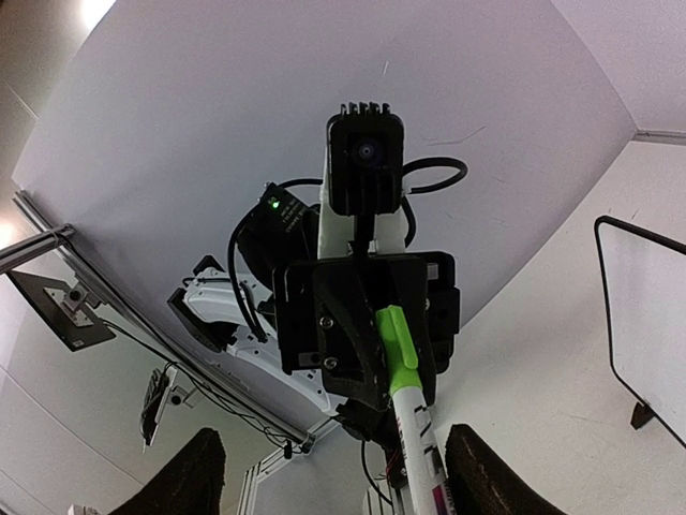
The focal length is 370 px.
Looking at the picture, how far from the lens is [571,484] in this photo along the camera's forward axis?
0.30m

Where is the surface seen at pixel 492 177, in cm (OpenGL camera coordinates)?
(29.9, 15.4, -64.6)

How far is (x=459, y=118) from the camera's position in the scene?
61.4 cm

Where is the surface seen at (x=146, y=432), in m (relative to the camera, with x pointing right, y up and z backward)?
(-0.389, -0.359, -0.635)

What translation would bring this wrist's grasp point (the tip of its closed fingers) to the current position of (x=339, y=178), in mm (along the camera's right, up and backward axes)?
(0, 89, -78)

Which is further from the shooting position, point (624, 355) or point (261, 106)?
point (261, 106)

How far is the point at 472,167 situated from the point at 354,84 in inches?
10.38

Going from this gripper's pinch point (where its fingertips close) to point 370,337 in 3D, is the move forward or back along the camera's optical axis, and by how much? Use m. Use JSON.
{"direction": "forward", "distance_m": 0.038}

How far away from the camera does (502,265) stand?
696 mm

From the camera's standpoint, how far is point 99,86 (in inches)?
22.72

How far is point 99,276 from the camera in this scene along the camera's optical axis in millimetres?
683

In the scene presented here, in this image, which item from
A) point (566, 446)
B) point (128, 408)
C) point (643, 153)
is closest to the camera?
point (566, 446)

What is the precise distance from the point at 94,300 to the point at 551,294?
35.68 inches

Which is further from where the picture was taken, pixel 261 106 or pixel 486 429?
pixel 261 106

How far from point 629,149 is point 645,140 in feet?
0.16

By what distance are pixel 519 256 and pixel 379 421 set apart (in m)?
0.43

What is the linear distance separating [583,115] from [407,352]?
76.1cm

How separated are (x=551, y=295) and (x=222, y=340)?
0.54 m

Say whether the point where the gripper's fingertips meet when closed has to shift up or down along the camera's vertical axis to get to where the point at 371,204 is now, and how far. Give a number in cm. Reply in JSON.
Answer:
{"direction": "up", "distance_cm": 7.8}

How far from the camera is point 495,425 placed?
465 millimetres

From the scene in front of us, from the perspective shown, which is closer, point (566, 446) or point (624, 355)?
point (624, 355)

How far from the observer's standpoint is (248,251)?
10.96 inches

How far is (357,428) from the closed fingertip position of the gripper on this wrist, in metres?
0.47

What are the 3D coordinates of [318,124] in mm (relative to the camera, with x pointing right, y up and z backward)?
(-28, 234, -618)

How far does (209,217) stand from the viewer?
0.66 m

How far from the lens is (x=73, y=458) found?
1.19m

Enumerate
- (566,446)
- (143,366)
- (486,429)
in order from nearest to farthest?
(566,446)
(486,429)
(143,366)
